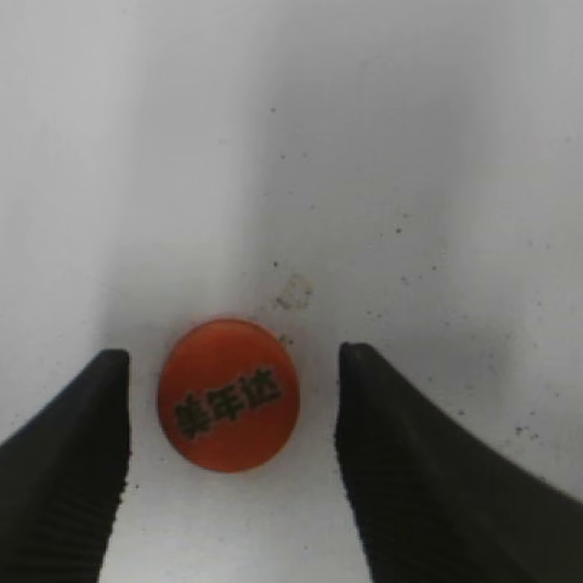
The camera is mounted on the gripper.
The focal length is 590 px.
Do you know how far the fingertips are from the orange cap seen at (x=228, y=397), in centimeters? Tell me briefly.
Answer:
The distance from the fingertips to the orange cap seen at (x=228, y=397) is 0.5 centimeters.
